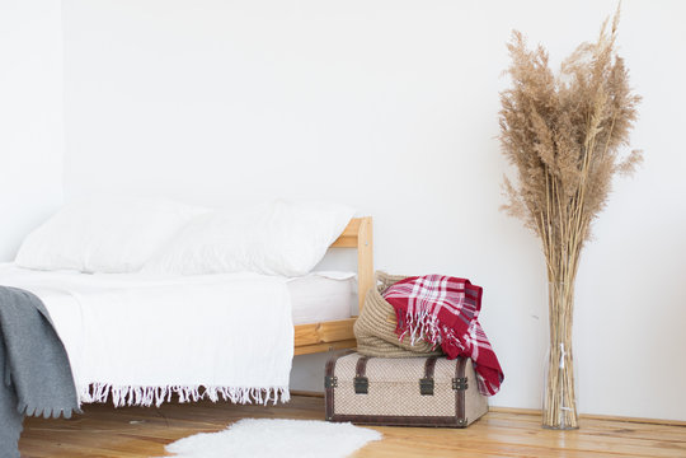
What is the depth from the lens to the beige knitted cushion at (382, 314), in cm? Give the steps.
Edge pixels: (356, 350), (439, 350)
True size parallel to the image plane: about 27.9 cm
Size in the image = 439 - 356 = 83 px
Focal length: about 860 px
Distance from the camera = focal length * true size / size in the image = 860 * 27.9 / 83 = 289.1 cm
